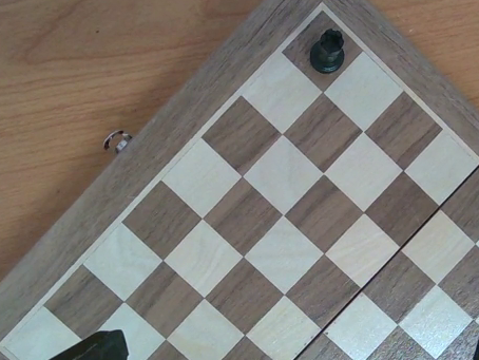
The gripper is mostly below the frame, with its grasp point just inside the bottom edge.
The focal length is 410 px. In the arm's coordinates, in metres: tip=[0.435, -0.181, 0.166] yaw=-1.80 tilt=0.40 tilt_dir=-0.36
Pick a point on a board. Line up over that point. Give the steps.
Board: at (304, 245)
Spot straight below the gripper: (289, 264)
Offset right in the picture ≈ 0.008 m
Offset up in the picture ≈ 0.010 m
Picture right, in the arm's axes = (cos(yaw), sin(yaw)) = (cos(-1.80), sin(-1.80)) = (-0.227, -0.974)
Picture up, in the arm's axes = (-sin(yaw), cos(yaw)) = (0.974, -0.227)
Move = offset right × picture right + offset up × picture up = 0.008 × (-0.227, -0.974) + 0.010 × (0.974, -0.227) = (0.008, -0.010) m
Target = tip + move = (0.435, -0.181) + (0.008, -0.010) = (0.443, -0.191) m
Distance to move = √(0.008² + (-0.010)²) = 0.013 m
Lined up already (within 0.02 m)? 0.013 < 0.02, so yes
